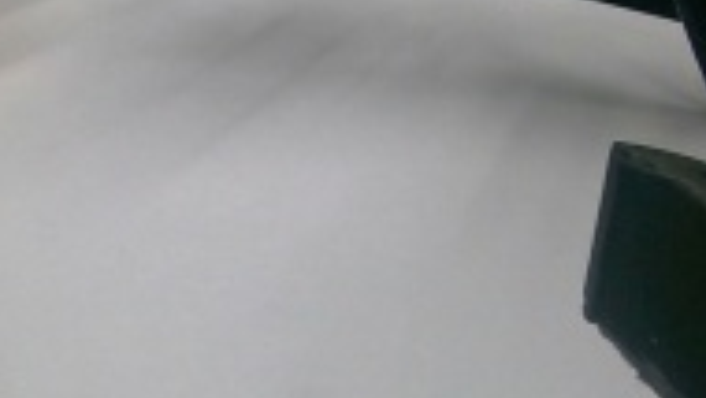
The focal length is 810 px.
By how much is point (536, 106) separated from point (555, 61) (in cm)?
6.6

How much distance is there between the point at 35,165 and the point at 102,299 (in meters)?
0.076

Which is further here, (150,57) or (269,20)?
(269,20)

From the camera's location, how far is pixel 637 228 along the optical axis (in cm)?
9.8

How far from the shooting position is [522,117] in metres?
0.413

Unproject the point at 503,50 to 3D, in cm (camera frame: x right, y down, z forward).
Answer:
(8.3, -8.6, 48.0)

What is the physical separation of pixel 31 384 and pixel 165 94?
0.569 ft

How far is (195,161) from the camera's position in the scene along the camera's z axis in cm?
31.8

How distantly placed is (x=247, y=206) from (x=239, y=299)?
0.051 metres

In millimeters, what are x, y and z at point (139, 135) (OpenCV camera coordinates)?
(-88, -26, 324)

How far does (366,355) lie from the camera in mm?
255

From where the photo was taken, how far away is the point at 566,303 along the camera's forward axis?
30.0 cm

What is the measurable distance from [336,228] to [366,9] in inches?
8.81

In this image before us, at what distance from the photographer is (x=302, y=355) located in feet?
0.812

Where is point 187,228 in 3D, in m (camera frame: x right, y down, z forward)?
(-0.059, 0.011, 0.282)

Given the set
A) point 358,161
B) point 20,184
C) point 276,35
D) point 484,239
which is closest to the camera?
point 20,184

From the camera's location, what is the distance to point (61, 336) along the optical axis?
0.228 metres

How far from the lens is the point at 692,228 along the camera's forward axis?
9.1cm

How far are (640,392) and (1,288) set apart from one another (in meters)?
0.198

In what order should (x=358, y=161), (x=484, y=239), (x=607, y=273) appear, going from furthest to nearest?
(x=358, y=161) > (x=484, y=239) > (x=607, y=273)

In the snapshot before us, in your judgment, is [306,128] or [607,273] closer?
[607,273]

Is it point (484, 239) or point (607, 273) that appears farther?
point (484, 239)

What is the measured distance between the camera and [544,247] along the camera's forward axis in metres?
0.325
